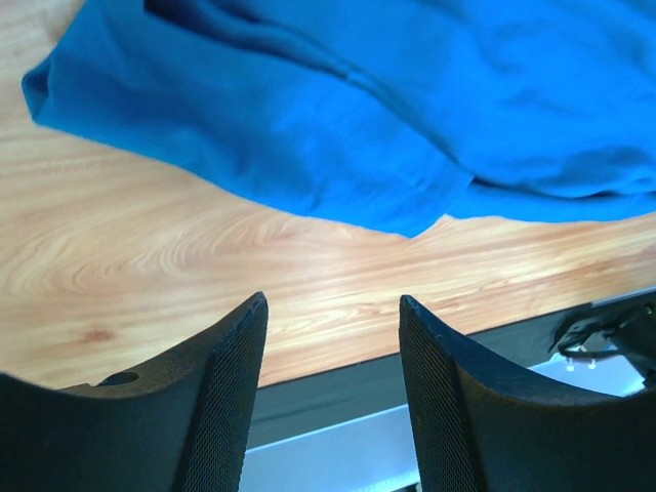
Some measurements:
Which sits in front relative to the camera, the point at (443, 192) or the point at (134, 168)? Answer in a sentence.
Of the point at (443, 192) and the point at (134, 168), the one in front from the camera's view is the point at (134, 168).
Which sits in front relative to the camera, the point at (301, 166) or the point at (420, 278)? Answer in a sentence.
Of the point at (301, 166) and the point at (420, 278), the one in front from the camera's view is the point at (301, 166).
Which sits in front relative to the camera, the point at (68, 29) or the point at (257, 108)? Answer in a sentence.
Of the point at (68, 29) and the point at (257, 108), the one in front from the camera's view is the point at (68, 29).
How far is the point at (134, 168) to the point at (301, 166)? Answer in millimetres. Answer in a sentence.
The distance of the point at (134, 168) from the point at (301, 166) is about 71 mm.
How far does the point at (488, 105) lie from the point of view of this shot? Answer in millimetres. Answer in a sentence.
From the viewpoint of this photo, the point at (488, 105) is 192 mm away.
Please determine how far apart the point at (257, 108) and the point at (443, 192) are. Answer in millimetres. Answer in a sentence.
The point at (443, 192) lies at a distance from the point at (257, 108) of about 105 mm.
